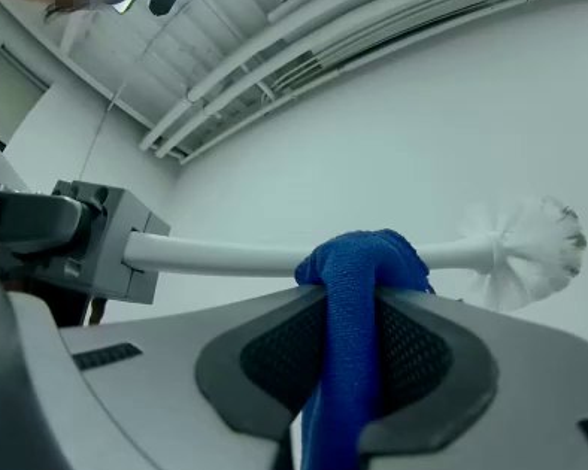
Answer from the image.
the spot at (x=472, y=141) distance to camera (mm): 647
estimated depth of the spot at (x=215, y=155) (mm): 2004
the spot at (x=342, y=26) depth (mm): 918
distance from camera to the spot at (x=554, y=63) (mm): 376
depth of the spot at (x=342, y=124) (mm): 1128
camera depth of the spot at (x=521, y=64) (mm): 495
